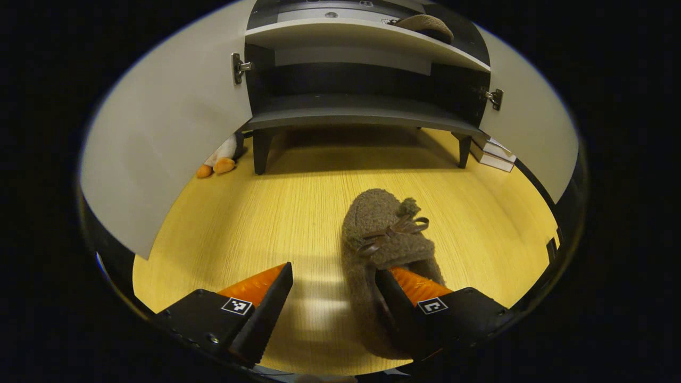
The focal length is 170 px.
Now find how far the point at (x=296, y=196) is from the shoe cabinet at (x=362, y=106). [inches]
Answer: ~10 in
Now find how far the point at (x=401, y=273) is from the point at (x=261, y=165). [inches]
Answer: ~12 in
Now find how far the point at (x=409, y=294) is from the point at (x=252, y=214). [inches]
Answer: ~10 in
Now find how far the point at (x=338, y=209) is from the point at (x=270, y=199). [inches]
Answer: ~5 in
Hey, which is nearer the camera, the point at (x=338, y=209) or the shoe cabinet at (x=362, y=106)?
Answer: The nearer one is the point at (x=338, y=209).
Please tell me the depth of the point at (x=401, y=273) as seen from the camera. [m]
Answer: About 0.12 m.
